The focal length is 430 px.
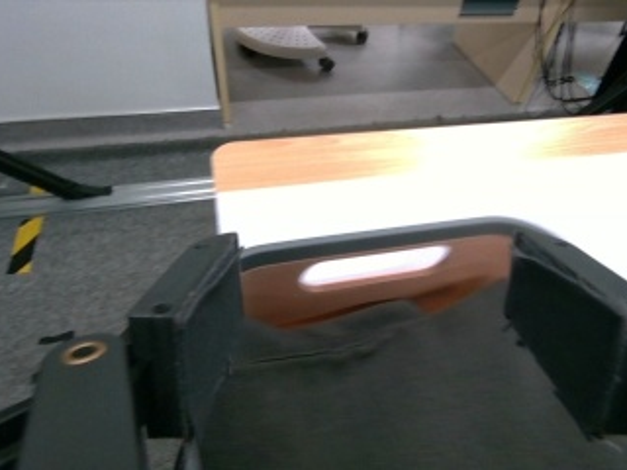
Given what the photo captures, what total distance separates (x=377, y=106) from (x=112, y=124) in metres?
0.915

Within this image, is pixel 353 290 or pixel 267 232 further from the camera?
pixel 267 232

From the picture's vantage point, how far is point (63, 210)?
1.167m

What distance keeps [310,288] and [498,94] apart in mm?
1787

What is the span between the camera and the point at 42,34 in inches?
44.14

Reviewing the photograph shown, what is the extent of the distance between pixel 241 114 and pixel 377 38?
0.909 meters

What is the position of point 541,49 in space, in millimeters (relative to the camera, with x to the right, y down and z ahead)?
(842, -683, 1520)

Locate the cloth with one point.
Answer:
(386, 392)

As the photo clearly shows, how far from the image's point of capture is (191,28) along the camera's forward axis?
1194 mm

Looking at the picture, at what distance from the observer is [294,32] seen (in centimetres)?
174.1

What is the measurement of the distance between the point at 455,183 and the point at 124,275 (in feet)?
2.937

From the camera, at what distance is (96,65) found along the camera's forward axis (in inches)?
47.64

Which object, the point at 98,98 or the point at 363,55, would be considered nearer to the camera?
the point at 98,98

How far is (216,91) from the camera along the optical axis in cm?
135.0

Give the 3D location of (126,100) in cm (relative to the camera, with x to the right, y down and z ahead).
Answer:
(-56.3, -40.5, 130.3)

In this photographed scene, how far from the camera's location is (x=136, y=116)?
1.346 m

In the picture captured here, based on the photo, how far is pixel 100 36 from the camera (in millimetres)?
1157

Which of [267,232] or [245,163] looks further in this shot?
[245,163]
